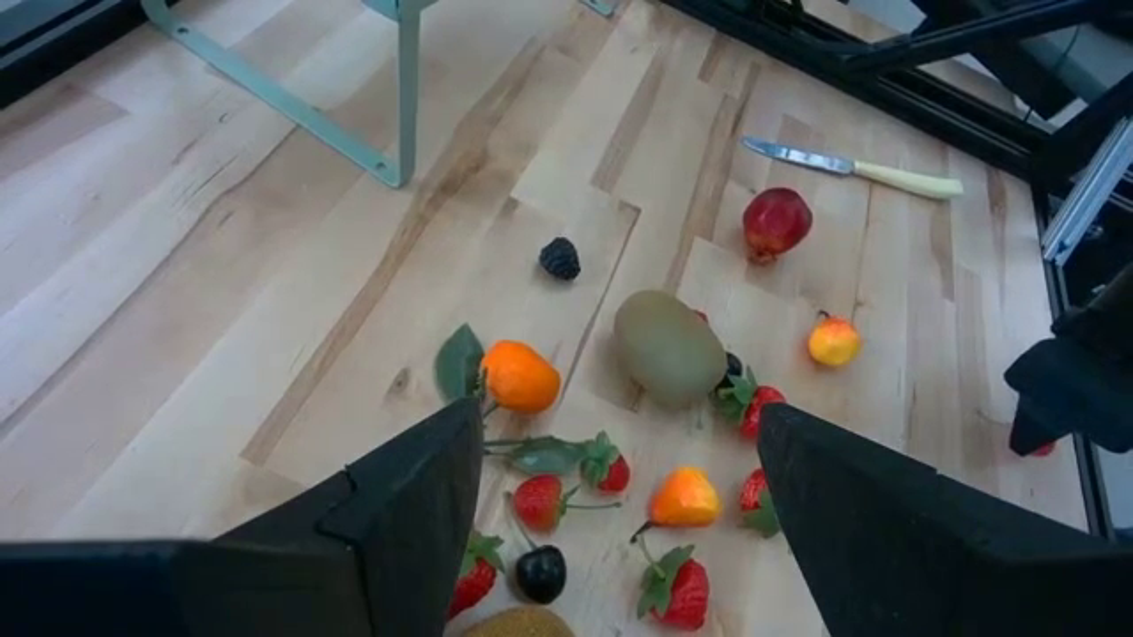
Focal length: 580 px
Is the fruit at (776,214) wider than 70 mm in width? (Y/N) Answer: N
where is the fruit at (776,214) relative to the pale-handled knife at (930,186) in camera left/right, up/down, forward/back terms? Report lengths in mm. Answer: 180 left, 48 down, 111 back
